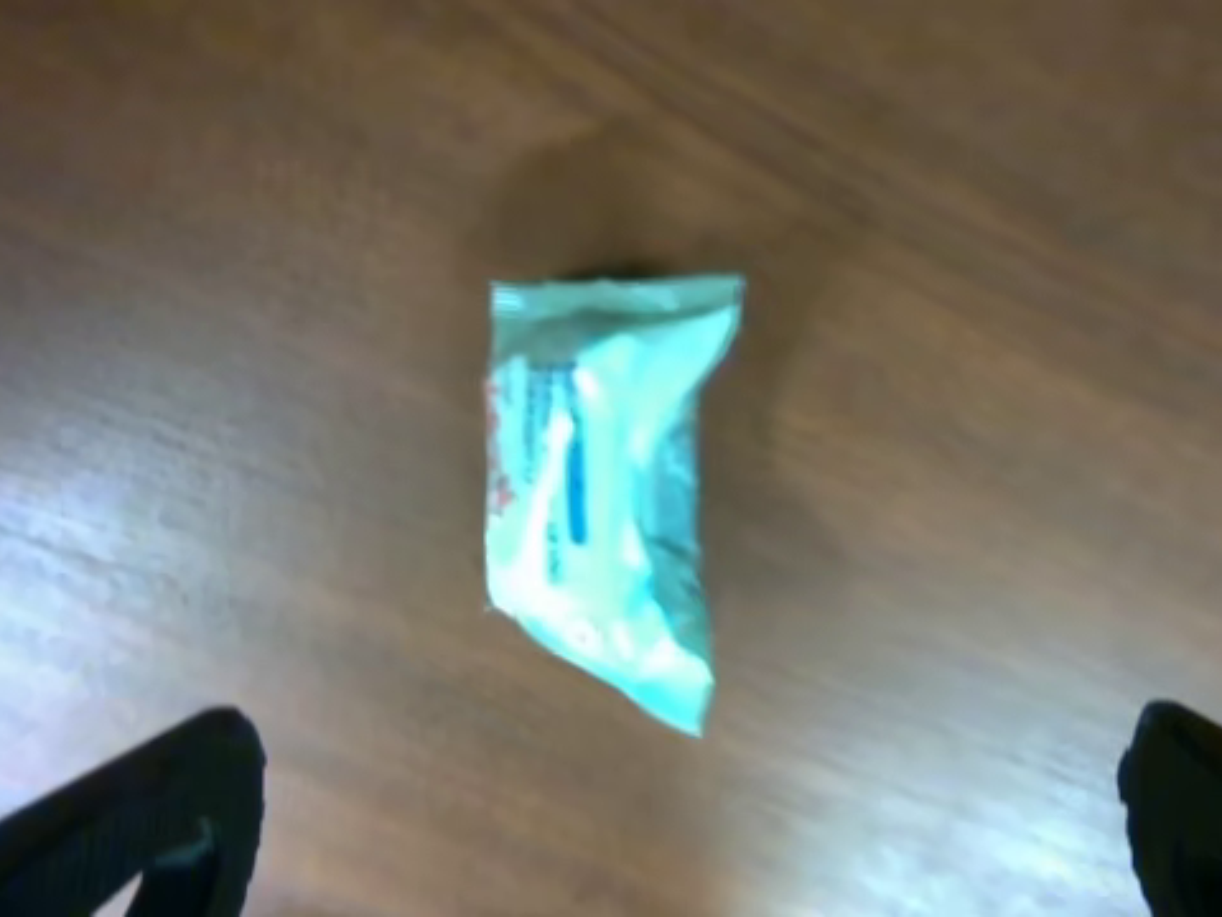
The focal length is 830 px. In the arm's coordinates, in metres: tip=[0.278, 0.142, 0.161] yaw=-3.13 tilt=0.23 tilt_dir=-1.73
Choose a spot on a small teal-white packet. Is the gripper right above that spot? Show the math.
Small teal-white packet: pixel (609, 345)
Spot straight below the gripper: (698, 457)
Gap right in the image ≈ -0.023 m
Gap up in the image ≈ 0.035 m
Image right, in the arm's axes = (cos(yaw), sin(yaw)) = (cos(-3.13), sin(-3.13)) = (-1.000, -0.012)
Image up, in the arm's axes = (-sin(yaw), cos(yaw)) = (0.012, -1.000)
Move = gap right × image right + gap up × image up = -0.023 × (-1.000, -0.012) + 0.035 × (0.012, -1.000) = (0.023, -0.035) m
Target = tip + move = (0.278, 0.142) + (0.023, -0.035) = (0.301, 0.107) m
Length of the move = √(0.023² + (-0.035)²) = 0.042 m
Lined up (within 0.02 m)? 0.042 ≥ 0.02, so no
